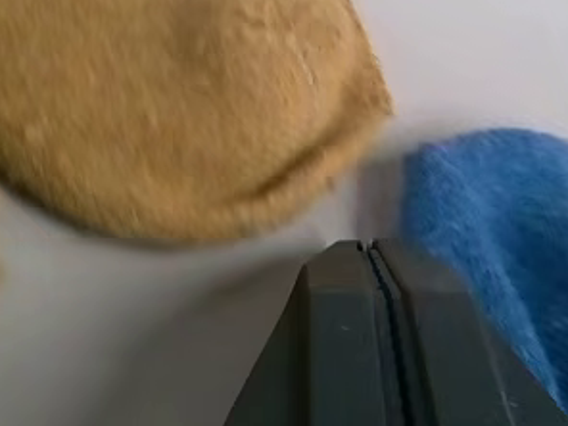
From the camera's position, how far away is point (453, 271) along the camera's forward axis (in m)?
0.082

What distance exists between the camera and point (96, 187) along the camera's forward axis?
0.084 meters

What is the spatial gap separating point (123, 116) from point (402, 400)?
1.76 inches

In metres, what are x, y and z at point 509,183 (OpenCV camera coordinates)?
(0.035, -0.005, 0.118)

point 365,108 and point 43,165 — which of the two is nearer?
point 43,165

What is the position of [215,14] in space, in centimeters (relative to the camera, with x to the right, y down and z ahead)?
(-0.8, -2.5, 9.4)

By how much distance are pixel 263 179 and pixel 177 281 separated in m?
0.016

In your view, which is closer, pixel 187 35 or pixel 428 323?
pixel 428 323

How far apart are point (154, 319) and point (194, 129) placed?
0.022m

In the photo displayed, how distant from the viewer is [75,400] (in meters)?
0.077

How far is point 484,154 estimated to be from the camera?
0.120m

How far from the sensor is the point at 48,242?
0.083 meters

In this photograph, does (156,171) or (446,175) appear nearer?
(156,171)

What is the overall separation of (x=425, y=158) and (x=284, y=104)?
0.104 ft

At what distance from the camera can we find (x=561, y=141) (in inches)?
5.07

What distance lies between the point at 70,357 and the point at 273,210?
3.0cm

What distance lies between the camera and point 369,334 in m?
0.070

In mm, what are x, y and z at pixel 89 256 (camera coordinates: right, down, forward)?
(-22, 5, 84)

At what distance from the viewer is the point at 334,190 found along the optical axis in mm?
108

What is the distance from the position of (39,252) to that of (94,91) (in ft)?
0.064

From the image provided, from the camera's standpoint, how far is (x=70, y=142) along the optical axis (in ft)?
0.274
